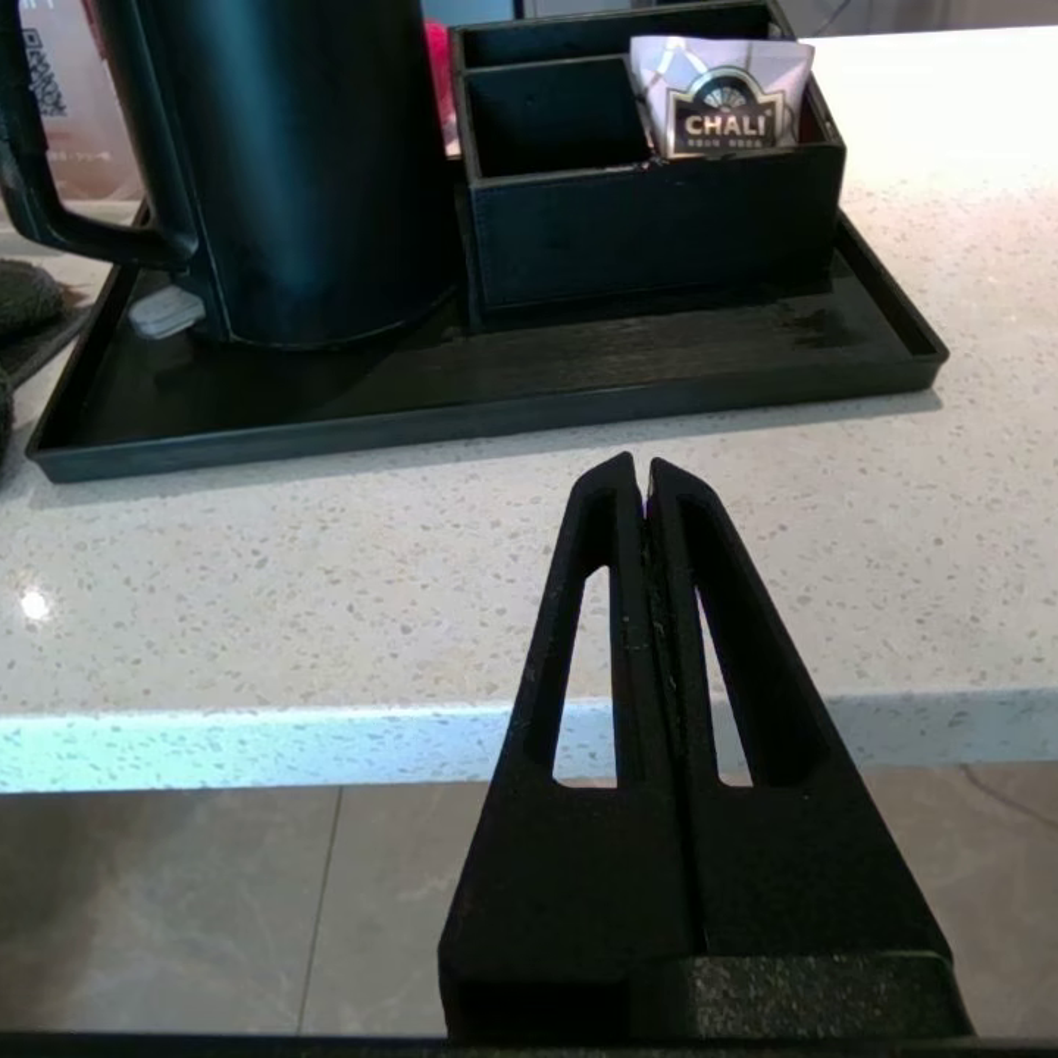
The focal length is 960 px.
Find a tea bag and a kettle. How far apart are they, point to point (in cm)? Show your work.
Tea bag: pixel (725, 85), depth ≈ 42.1 cm
Kettle: pixel (274, 90), depth ≈ 34.9 cm
Difference across the image ≈ 18.2 cm
Depth difference = 42.1 − 34.9 = 7.2 cm
Distance = √(difference across the image² + depth difference²) = √(18.2² + 7.2²) = 19.6 cm
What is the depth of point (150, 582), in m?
0.33
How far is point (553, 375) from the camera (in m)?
0.40
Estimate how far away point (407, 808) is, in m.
1.16
